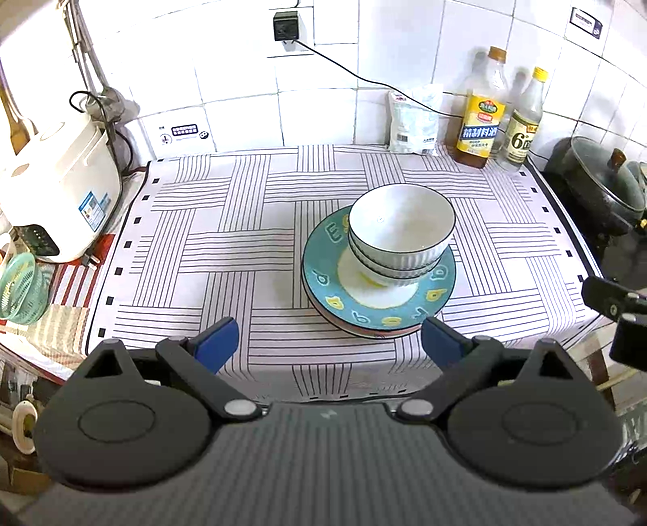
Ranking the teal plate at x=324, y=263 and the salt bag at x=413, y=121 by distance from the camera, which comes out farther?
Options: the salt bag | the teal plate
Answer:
the salt bag
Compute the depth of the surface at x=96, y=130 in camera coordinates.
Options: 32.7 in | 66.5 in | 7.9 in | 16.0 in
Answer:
16.0 in
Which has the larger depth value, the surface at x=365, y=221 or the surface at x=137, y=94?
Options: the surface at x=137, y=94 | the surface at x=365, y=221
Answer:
the surface at x=137, y=94
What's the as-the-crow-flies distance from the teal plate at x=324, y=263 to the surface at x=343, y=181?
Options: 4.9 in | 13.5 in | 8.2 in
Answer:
8.2 in
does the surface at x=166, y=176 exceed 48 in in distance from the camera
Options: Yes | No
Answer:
No
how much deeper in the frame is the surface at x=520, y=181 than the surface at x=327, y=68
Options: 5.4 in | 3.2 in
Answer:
3.2 in
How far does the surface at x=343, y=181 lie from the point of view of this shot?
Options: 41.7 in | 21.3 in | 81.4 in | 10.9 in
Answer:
21.3 in
